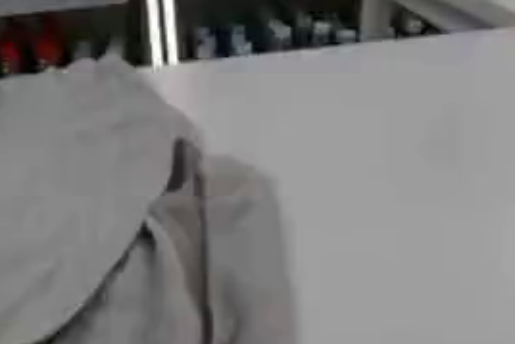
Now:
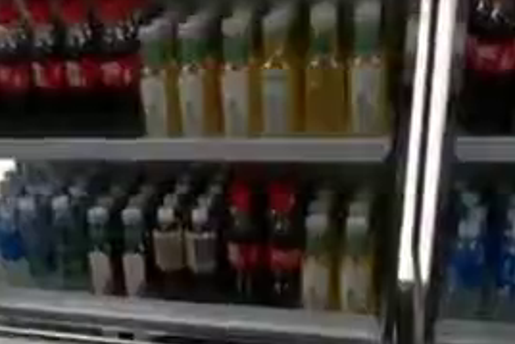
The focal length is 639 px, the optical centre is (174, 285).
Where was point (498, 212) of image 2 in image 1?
[225, 39]
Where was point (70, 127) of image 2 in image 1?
out of view
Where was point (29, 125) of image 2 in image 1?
out of view
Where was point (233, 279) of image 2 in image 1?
hidden
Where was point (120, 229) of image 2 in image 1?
out of view
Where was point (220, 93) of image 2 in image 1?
out of view
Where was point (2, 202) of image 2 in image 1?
out of view
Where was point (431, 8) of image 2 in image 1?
out of view
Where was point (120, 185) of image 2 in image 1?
out of view
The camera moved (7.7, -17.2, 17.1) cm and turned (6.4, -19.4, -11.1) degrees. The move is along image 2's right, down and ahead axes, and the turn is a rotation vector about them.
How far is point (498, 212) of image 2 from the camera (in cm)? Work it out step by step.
Same point in image 1: (225, 39)
Lens distortion: small
With the camera's turn undone = (225, 39) rotated by (-6.4, 19.4, 11.1) degrees = (495, 135)
Disparity in y = 135 - 212 = -77 px
Pixels from centre = 135 - 285 = -150 px
Depth = (focal length · move down - pixels from centre · move ahead) / disparity = (639 · (-17.2) - (-150) · 17.1) / (-77) = (-10990.8 - (-2565)) / (-77) = -8425.8 / (-77) = 109.4 cm
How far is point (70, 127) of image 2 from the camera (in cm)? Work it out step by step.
Same point in image 1: out of view, so can't triangulate
Depth by eye ≈ 120.8 cm
